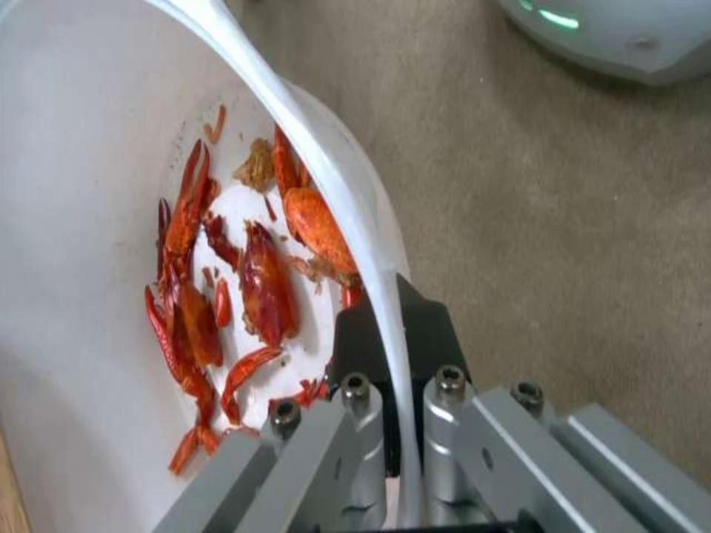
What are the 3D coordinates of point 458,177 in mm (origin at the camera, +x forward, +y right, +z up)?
(790, 223, 146)

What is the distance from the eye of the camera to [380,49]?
2.945 ft

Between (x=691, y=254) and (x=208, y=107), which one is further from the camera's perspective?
(x=691, y=254)

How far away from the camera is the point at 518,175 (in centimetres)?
71.8

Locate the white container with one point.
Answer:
(349,200)

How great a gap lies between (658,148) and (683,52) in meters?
0.179

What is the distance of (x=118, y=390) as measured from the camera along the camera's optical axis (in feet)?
0.699

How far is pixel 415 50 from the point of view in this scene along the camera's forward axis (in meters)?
0.843

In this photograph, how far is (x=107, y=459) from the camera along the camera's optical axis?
0.667ft

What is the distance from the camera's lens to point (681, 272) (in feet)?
1.895

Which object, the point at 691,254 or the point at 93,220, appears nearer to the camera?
the point at 93,220

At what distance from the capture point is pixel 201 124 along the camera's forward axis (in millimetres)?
200

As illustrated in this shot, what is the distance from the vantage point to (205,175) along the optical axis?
0.684 feet

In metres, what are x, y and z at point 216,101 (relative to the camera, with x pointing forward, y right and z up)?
(0.193, -0.075, 0.066)

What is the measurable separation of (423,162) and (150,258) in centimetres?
69.8

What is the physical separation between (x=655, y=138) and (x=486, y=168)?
10.76 inches

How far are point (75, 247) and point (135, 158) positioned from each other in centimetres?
5.0
